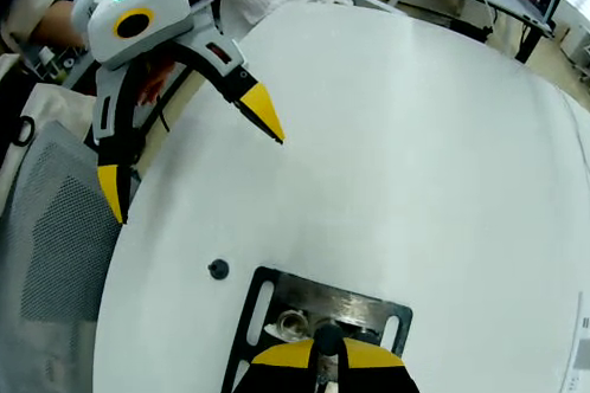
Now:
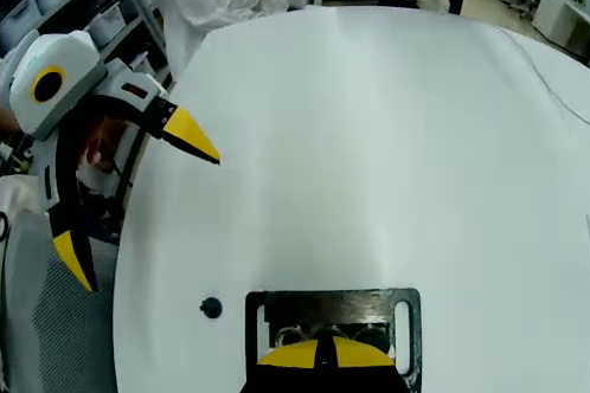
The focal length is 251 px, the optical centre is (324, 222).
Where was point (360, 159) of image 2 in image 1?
[397, 175]
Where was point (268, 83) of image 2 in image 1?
[330, 73]
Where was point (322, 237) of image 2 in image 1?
[342, 236]
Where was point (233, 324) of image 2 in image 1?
[235, 292]
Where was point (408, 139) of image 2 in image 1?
[444, 170]
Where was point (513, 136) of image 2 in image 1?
[538, 199]
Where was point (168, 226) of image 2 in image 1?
[197, 180]
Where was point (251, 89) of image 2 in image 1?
[313, 74]
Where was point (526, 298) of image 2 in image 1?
[501, 349]
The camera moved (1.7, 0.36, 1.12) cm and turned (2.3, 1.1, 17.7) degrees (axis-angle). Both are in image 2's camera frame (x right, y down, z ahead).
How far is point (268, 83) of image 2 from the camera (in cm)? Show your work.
In image 1: (330, 73)
Lens distortion: too large to triangulate
Estimated depth ≈ 28.2 cm
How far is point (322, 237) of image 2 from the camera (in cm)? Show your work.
In image 1: (342, 236)
Lens distortion: small
Without the rotation = (342, 236) rotated by (-2.3, -1.1, -17.7) degrees = (342, 241)
Disparity in x = 342 - 322 = 20 px
Pixels from centre = 342 - 324 = 18 px
Depth = (focal length * move right - pixels from centre * move ahead) / disparity = (251 * 1.7 - 18 * 1.12) / 20 = (426.7 - 20.16) / 20 = 406.54 / 20 = 20.3 cm
